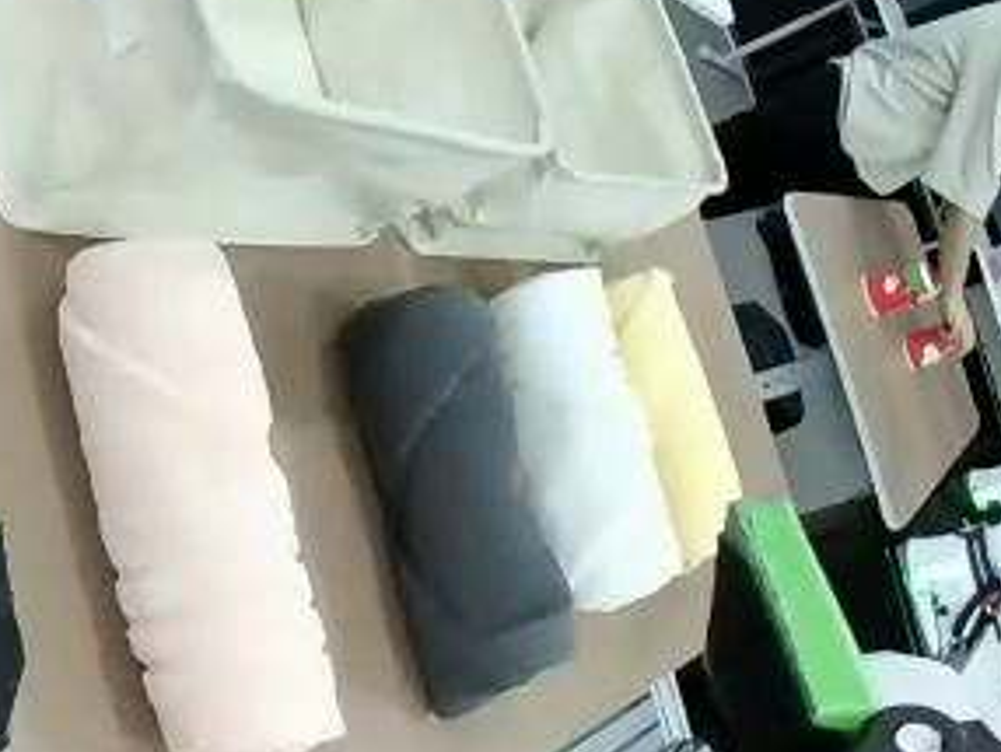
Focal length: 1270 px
(1) For the dark grey towel at x=477, y=575, is its width over 5.4 cm?
Solution: Yes
(2) So which is further, the white towel at x=579, y=417 or the yellow towel at x=694, y=466?
Solution: The yellow towel
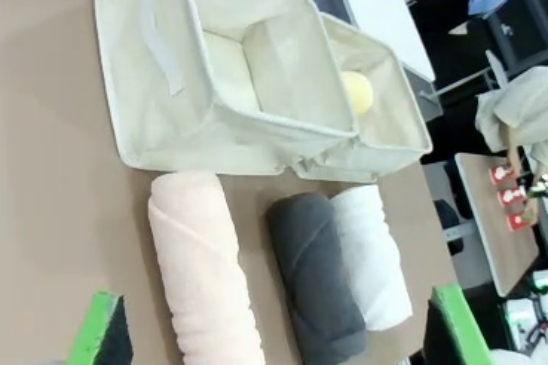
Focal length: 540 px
(3) So which is further, the dark grey towel at x=325, y=316 or the pink towel at x=190, y=220?
Solution: The dark grey towel
